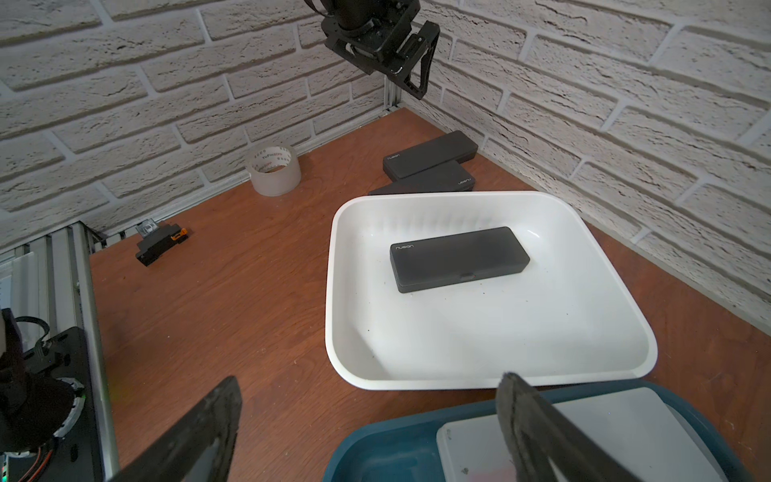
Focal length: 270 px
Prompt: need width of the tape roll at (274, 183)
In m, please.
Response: 0.089

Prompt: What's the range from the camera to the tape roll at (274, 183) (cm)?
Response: 50.2

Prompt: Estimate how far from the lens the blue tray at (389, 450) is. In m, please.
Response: 0.281

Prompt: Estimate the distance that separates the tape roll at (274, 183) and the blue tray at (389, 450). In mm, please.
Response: 423

